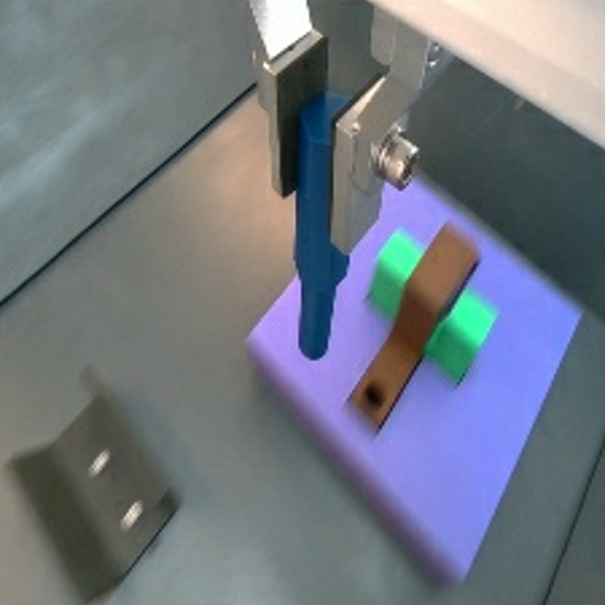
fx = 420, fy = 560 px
- the surface at <496, 434> depth value: 36 centimetres
- the surface at <262, 173> camera distance: 54 centimetres
- depth difference (the surface at <289, 299> farther than the surface at <471, 340>): 7 centimetres
